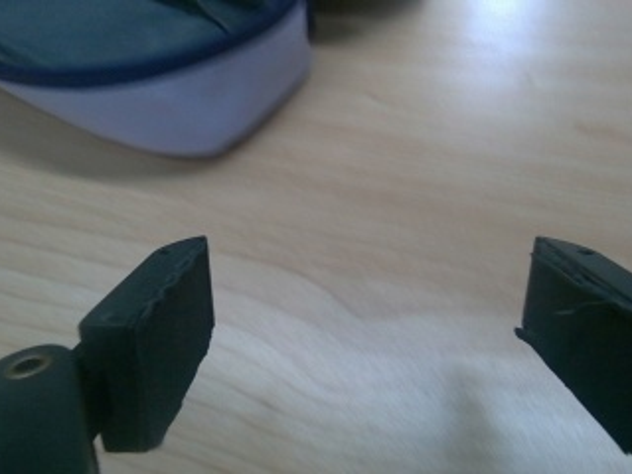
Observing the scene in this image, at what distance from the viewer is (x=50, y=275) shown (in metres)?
0.161

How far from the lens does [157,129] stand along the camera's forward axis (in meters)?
0.170

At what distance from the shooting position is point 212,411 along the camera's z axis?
12.9 cm

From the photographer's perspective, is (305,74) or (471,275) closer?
(471,275)

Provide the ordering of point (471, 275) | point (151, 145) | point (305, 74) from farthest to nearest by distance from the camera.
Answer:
point (305, 74), point (151, 145), point (471, 275)

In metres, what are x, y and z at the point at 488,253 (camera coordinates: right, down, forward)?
(0.062, 0.006, 0.151)

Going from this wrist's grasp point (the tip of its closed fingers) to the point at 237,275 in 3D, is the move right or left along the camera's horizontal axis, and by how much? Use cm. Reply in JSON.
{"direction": "left", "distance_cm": 4.1}

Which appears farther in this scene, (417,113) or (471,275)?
(417,113)

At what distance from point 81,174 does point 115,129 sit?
31 mm

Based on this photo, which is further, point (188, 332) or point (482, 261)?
point (482, 261)

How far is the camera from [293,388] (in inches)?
5.18

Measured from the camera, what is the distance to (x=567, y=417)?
120 millimetres

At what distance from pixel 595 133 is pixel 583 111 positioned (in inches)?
0.54

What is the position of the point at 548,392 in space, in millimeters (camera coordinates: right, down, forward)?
(69, 46, 124)

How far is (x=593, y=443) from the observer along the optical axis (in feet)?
0.381

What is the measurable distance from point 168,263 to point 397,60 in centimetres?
17.8

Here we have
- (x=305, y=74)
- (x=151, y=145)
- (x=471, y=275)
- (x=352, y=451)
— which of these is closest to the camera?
(x=352, y=451)

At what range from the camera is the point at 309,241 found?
0.525 feet

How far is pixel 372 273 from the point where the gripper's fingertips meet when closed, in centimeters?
4.0

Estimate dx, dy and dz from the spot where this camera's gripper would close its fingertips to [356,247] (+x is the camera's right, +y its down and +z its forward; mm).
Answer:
(2, -2, 45)

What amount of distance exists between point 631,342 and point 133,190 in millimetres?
175

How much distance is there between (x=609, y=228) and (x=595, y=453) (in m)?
0.079

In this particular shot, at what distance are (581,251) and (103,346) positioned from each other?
8.7 centimetres

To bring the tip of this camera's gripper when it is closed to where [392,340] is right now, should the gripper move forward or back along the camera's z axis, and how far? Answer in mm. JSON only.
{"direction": "forward", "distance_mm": 25}

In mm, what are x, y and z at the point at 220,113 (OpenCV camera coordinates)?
(-38, -49, 170)

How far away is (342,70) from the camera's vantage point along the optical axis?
21.5 cm

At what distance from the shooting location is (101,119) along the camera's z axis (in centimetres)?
17.0
